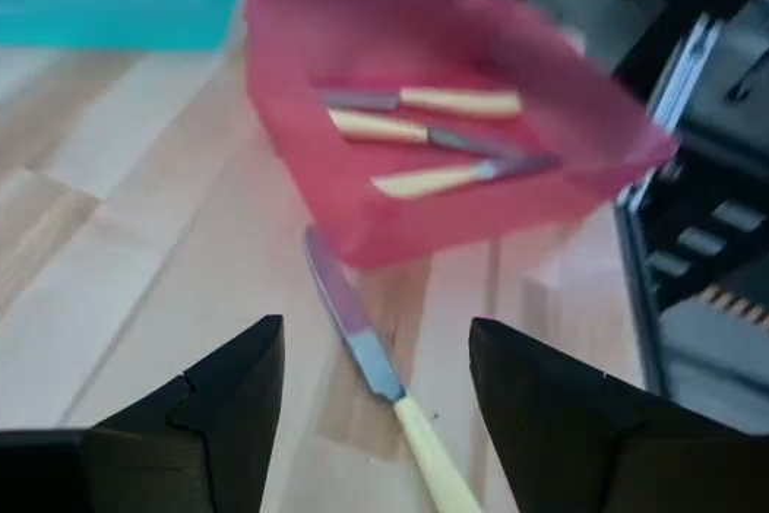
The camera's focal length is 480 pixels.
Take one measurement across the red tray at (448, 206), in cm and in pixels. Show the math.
True size ≈ 26.4 cm
Opposite edges: (265, 128), (661, 128)
Apparent size = 661 - 265 = 396 px
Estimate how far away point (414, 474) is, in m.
0.201
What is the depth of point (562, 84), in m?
0.375
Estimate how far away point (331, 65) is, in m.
0.343
